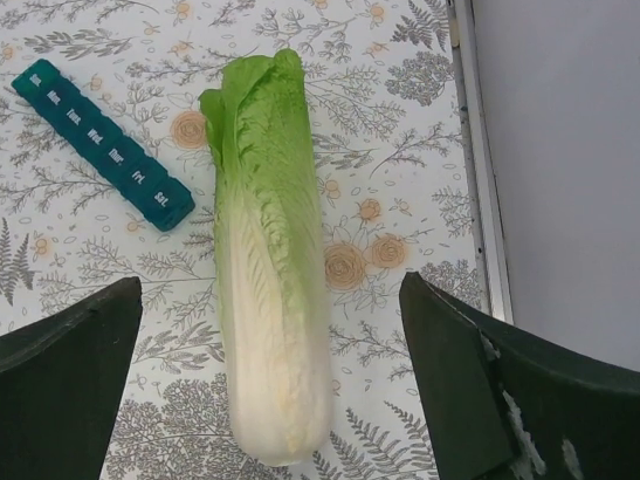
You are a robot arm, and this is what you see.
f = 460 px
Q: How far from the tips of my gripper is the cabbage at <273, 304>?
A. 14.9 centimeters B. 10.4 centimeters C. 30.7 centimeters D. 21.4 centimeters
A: A
